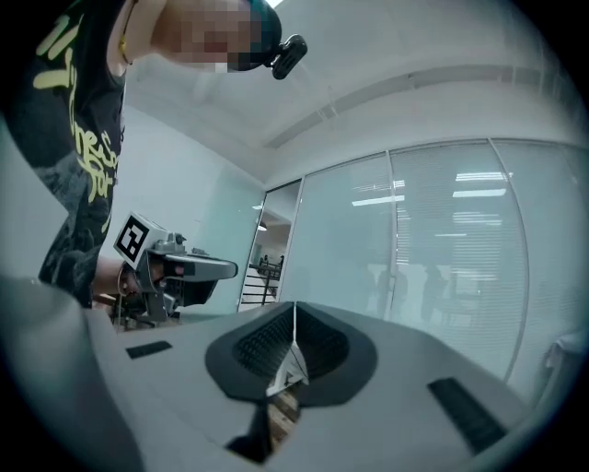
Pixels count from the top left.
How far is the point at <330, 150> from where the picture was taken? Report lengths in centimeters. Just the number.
156.8
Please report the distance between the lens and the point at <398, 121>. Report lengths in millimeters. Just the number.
1018
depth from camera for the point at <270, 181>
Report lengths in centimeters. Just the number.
235.9
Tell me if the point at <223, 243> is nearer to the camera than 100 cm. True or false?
False
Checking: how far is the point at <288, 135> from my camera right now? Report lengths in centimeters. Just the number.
213.2
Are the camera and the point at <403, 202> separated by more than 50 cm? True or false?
True
